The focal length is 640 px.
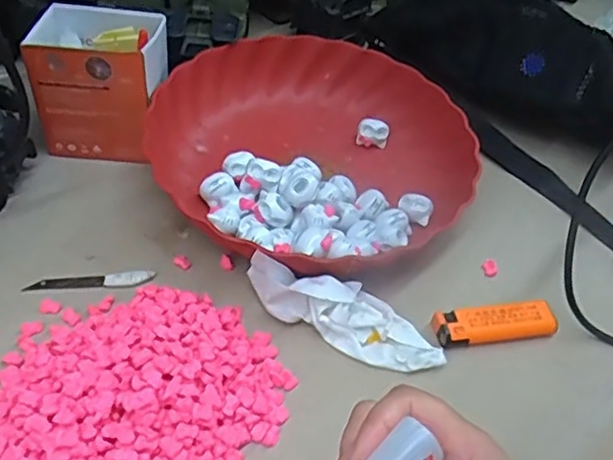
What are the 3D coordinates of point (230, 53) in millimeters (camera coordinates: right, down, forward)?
(-64, -150, 541)

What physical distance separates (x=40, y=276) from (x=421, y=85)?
337 mm

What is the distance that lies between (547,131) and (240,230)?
29.7cm

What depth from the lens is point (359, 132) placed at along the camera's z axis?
0.54 meters

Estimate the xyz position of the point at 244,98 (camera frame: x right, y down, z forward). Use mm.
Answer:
(-53, -115, 557)

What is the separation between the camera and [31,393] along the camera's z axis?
34.9cm

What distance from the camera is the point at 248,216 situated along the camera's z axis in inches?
17.81

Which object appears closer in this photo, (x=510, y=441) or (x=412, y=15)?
(x=510, y=441)

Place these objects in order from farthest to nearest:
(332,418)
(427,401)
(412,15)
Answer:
(412,15), (332,418), (427,401)

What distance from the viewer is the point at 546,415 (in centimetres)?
38.8

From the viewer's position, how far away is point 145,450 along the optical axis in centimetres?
33.3

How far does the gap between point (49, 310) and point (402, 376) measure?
0.738ft

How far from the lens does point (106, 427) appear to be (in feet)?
1.10

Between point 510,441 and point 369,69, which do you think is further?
point 369,69

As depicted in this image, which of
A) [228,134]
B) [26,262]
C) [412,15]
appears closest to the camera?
[26,262]

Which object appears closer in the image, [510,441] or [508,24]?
[510,441]

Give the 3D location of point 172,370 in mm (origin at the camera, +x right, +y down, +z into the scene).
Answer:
(-73, 76, 351)

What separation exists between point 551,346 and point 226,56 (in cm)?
34.1

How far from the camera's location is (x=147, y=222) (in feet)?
1.56

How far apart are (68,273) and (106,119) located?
0.13 meters

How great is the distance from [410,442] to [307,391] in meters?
0.13

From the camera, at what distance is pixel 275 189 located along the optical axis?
1.525ft

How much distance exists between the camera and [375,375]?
0.39 meters
